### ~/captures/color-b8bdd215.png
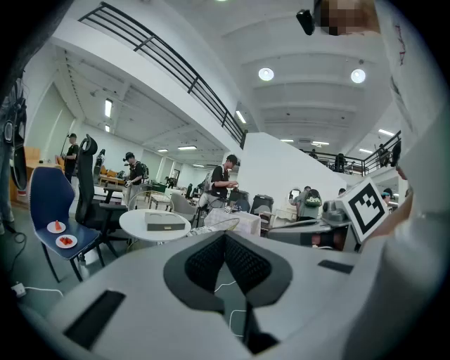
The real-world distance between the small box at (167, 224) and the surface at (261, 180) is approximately 3.53 m.
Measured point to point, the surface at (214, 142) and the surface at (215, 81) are 2.22 m apart.
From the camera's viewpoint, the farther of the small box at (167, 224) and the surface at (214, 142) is the surface at (214, 142).
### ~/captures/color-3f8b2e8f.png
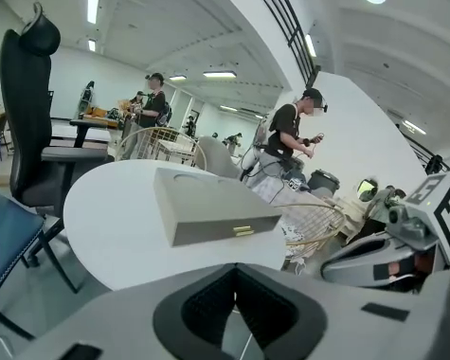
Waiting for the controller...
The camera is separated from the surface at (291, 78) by 2.38 m.
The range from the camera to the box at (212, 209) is 0.22 m.
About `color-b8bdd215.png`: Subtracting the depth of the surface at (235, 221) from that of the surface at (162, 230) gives -0.82 m.
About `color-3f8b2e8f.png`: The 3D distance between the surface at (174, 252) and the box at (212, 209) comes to 0.09 m.
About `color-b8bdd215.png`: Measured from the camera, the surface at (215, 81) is 2.83 m away.
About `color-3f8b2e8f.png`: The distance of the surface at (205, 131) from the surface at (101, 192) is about 5.84 m.
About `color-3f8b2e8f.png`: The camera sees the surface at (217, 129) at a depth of 5.74 m.
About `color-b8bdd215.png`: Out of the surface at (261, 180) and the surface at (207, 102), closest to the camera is the surface at (207, 102).
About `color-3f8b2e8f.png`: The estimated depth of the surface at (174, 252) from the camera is 0.17 m.
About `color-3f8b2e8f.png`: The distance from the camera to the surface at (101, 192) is 0.22 m.
